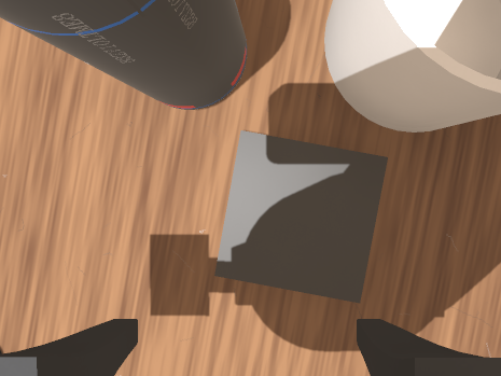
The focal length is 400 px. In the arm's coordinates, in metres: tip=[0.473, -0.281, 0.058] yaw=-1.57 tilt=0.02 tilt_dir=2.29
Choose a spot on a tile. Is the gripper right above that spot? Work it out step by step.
Tile: pixel (301, 217)
Where the gripper would land: (257, 283)
Error right in the picture ~ 0.020 m
Error up in the picture ~ 0.033 m
Picture right, in the arm's axes = (cos(yaw), sin(yaw)) = (cos(-1.57), sin(-1.57)) = (0.001, -1.000)
Picture up, in the arm's axes = (-sin(yaw), cos(yaw)) = (1.000, 0.001)
Move = error right * picture right + error up * picture up = 0.020 * (0.001, -1.000) + 0.033 * (1.000, 0.001) = (0.033, -0.020) m
Target = tip + move = (0.473, -0.281) + (0.033, -0.020) = (0.506, -0.301) m
Length of the move = sqrt(0.033**2 + (-0.020)**2) = 0.039 m
Lined up (within 0.02 m)? 0.039 >= 0.02, so no
